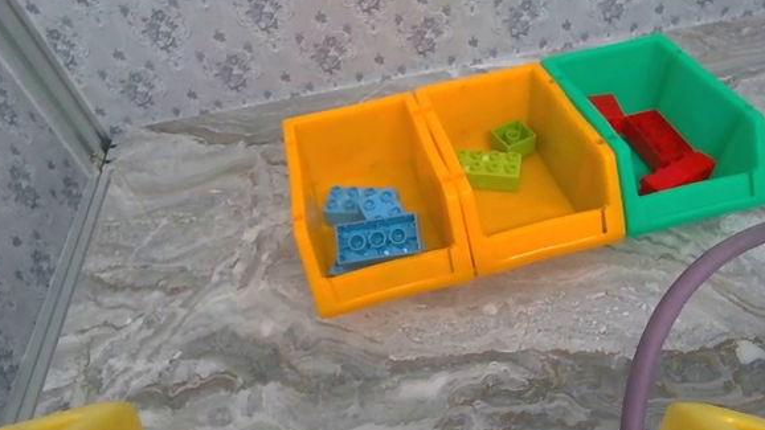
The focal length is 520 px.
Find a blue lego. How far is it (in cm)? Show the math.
Pixel: (380, 201)
Edge pixels: (360, 203), (401, 203)
Apparent size = 401 - 360 = 41 px
Actual size: about 3.4 cm
Distance from the camera = focal length * actual size / apparent size = 520 * 3.4 / 41 = 43.1 cm
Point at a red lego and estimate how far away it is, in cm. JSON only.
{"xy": [695, 166], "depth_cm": 42.7}
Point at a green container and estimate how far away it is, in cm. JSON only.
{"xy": [645, 72], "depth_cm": 48.7}
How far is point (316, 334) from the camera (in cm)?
40.7
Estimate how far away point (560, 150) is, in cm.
45.0
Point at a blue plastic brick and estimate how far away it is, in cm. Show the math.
Pixel: (368, 241)
Edge pixels: (338, 247), (419, 234)
Apparent size = sqrt((419 - 338)^2 + (247 - 234)^2) = 82 px
Actual size: about 6.5 cm
Distance from the camera = focal length * actual size / apparent size = 520 * 6.5 / 82 = 41.2 cm
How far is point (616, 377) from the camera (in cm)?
35.5
